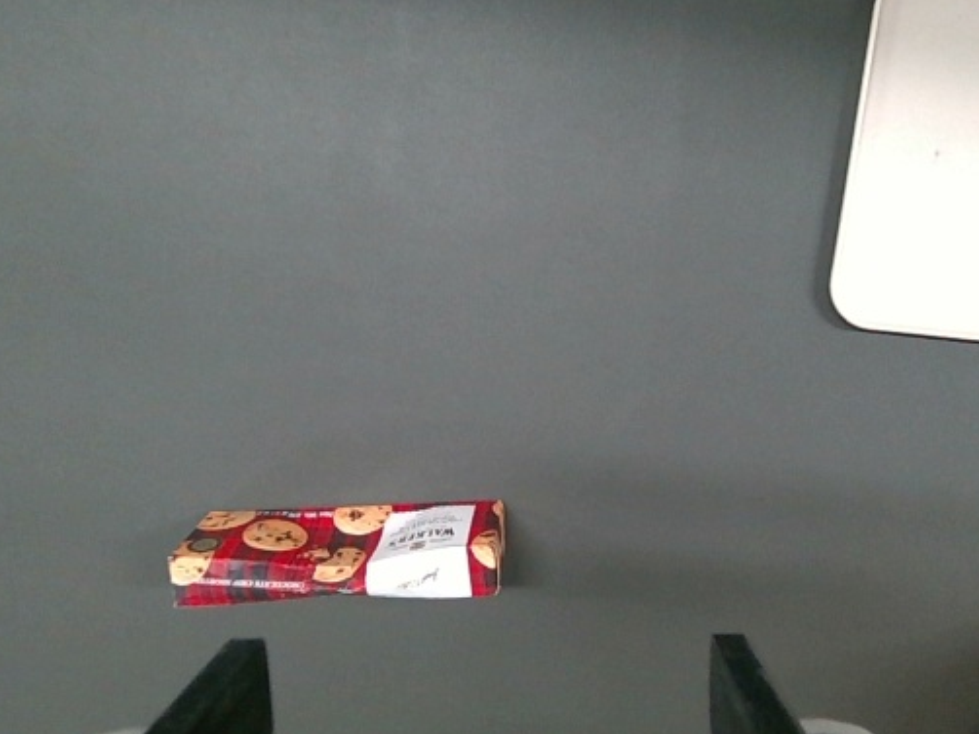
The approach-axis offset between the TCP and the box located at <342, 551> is 37 centimetres.
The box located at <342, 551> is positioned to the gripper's left.
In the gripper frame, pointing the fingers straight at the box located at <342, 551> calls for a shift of 13 centimetres to the left and 12 centimetres down.
